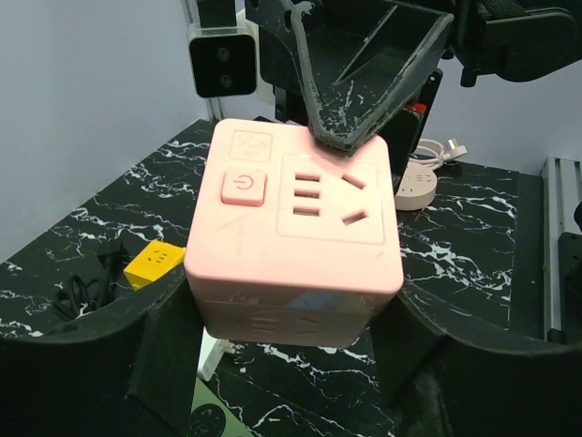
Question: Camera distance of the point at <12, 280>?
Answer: 54.1 cm

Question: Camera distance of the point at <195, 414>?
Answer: 34.2 cm

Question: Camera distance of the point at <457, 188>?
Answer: 61.3 cm

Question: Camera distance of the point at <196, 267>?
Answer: 9.6 cm

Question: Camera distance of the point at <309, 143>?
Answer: 12.0 cm

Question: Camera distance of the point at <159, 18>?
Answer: 73.2 cm

